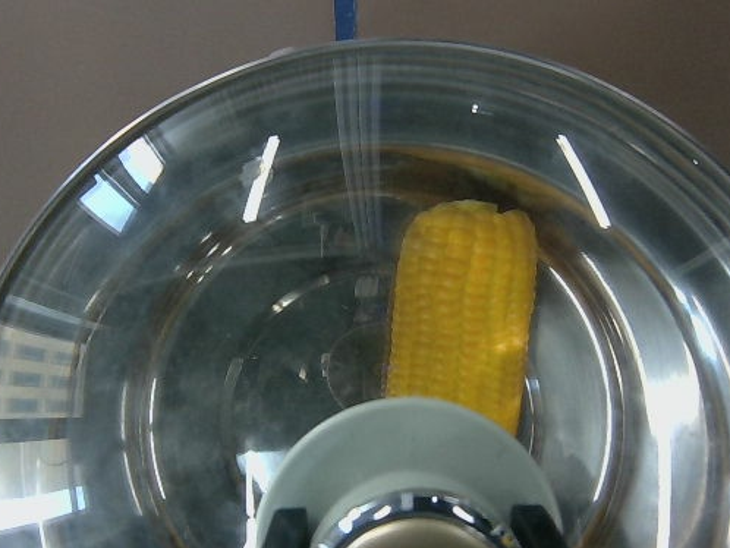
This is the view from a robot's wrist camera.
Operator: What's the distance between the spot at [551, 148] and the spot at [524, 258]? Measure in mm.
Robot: 41 millimeters
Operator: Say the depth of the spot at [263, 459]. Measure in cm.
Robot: 29.0 centimeters
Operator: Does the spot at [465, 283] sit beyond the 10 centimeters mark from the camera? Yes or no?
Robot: yes
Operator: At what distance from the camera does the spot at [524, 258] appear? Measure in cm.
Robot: 23.3 centimeters
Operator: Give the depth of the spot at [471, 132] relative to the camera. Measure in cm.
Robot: 21.4 centimeters
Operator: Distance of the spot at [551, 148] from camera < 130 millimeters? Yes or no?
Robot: no
